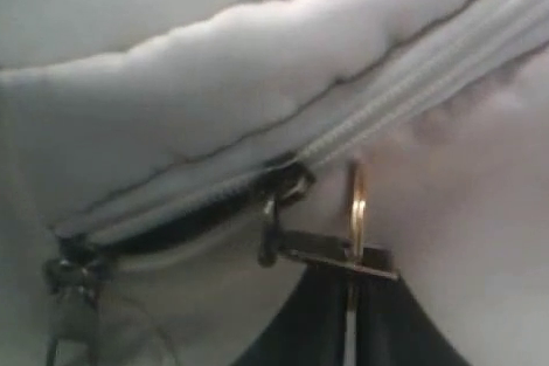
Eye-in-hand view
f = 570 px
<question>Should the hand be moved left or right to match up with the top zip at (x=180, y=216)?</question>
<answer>left</answer>
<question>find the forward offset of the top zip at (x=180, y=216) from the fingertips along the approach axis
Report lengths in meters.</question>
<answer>0.016</answer>
